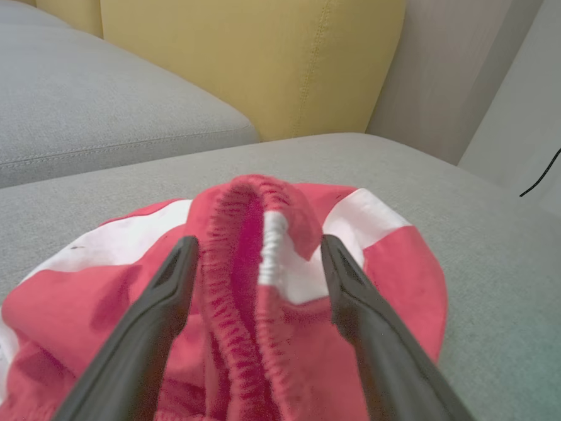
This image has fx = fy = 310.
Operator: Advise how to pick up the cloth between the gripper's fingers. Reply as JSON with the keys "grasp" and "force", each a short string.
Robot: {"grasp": "close the fingers on the raised fold in the middle", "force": "gentle but firm enough that the fabric doesn't slip"}
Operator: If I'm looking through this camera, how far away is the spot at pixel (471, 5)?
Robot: About 64.9 cm.
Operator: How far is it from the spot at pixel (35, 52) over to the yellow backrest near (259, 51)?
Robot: 55.5 cm
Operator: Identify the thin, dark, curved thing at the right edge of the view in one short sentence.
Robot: It looks like a thin black cord or wire, though only a short piece of it is visible.
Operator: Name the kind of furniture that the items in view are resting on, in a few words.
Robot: A grey sofa
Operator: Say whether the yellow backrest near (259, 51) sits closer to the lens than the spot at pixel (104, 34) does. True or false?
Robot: True
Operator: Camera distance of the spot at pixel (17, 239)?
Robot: Close to 19.4 cm.
